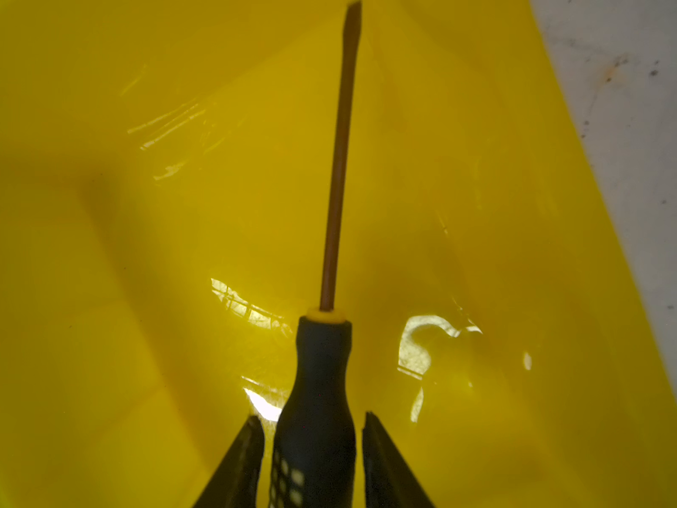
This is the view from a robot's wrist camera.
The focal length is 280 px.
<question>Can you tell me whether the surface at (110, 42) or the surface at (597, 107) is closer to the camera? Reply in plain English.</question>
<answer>The surface at (110, 42) is closer to the camera.</answer>
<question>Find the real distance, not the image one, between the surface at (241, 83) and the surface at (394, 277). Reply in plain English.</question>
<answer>They're about 109 mm apart.</answer>
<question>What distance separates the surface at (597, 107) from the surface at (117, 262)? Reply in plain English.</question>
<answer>That's roughly 227 mm.</answer>
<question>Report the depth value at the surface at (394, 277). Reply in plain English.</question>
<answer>Estimated at 136 mm.</answer>
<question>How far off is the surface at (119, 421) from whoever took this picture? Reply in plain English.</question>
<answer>About 114 mm.</answer>
